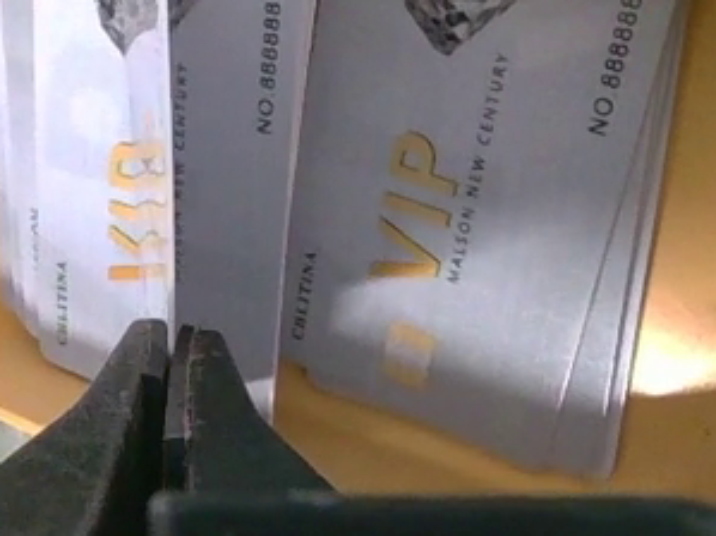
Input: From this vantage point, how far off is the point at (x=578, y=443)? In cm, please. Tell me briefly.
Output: The range from the camera to the point at (x=578, y=443) is 17.5 centimeters.
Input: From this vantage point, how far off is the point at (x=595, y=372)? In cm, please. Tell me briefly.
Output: Along the camera's viewing axis, the point at (x=595, y=372) is 17.1 centimeters out.
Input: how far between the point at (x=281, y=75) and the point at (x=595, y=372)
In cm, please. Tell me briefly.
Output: The distance separating the point at (x=281, y=75) and the point at (x=595, y=372) is roughly 6.8 centimeters.
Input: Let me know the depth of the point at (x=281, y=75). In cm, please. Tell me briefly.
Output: The point at (x=281, y=75) appears at a camera distance of 15.6 centimeters.
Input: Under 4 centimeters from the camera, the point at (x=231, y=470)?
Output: no
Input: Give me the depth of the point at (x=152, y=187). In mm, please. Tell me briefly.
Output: The point at (x=152, y=187) appears at a camera distance of 170 millimeters.
